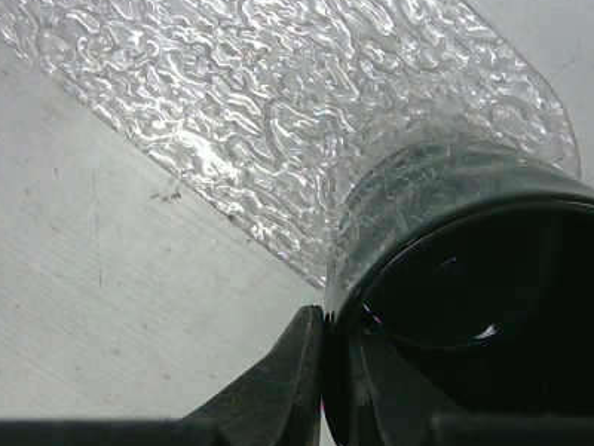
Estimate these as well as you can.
Prompt: Guess how far the spot at 138,388 is from the lens. In cm, please. Answer in a sentence.
Response: The camera is 26.4 centimeters from the spot at 138,388.

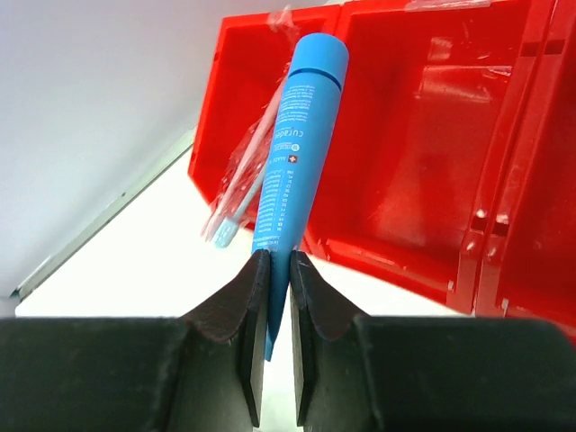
Prompt: Guess how far the spot at 310,312 is from the lens. In cm, please. Answer in a sentence.
Response: The camera is 8.2 centimeters from the spot at 310,312.

